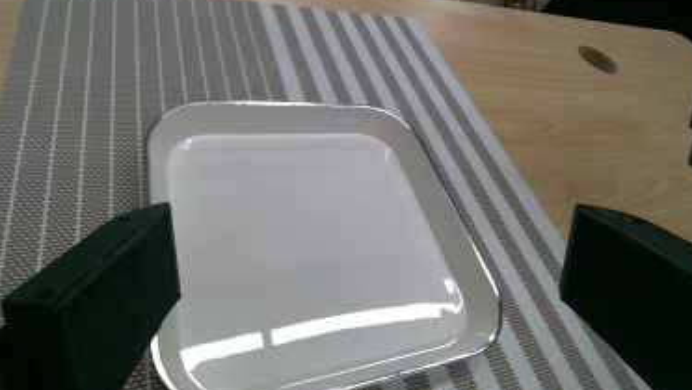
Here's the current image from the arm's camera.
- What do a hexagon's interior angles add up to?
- A hexagon's interior angles add up to 720 degrees.
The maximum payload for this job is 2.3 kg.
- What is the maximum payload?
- The maximum payload is 2.3 kg.
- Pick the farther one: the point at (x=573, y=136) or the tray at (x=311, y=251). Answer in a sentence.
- That would be the point at (x=573, y=136).
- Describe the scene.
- An empty, shiny white tray with rounded corners sits on a grey and white striped placemat. The placemat lies on a light wooden surface with a dark oval mark or hole near the top right. Two black gripper fingers reach in from the left and right sides.
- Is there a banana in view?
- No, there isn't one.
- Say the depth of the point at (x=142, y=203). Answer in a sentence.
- That's 18.3 centimeters.
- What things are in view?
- A white tray, a striped placemat, a wooden table and two black gripper fingers.
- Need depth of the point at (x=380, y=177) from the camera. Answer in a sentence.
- The camera is 24.0 centimeters from the point at (x=380, y=177).
